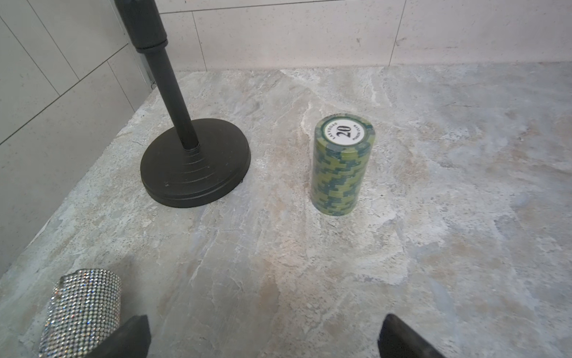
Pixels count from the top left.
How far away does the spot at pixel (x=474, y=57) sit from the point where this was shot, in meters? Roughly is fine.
Looks like 0.38 m.
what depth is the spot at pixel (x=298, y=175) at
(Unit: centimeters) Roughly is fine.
The camera is 24 cm from the spot at pixel (x=298, y=175).
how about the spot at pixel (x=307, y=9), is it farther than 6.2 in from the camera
Yep
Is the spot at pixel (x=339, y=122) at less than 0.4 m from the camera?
Yep
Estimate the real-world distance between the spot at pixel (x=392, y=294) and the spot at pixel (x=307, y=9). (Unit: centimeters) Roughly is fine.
The distance is about 36 cm.
